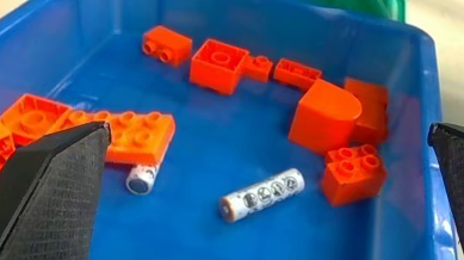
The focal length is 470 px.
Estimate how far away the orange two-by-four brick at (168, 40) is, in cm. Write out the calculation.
True size: about 2.3 cm
Edges: (160, 59), (173, 31)
Size in the image = sqrt((173 - 160)^2 + (59 - 31)^2) = 31 px
Distance = focal length * true size / size in the image = 470 * 2.3 / 31 = 34.9 cm
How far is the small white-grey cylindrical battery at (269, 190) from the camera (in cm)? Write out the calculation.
True size: about 4.8 cm
Edges: (220, 213), (302, 176)
Size in the image = sqrt((302 - 220)^2 + (213 - 176)^2) = 90 px
Distance = focal length * true size / size in the image = 470 * 4.8 / 90 = 25.1 cm
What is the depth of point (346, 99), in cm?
28.0
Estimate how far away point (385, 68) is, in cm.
32.2
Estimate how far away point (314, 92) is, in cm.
28.1
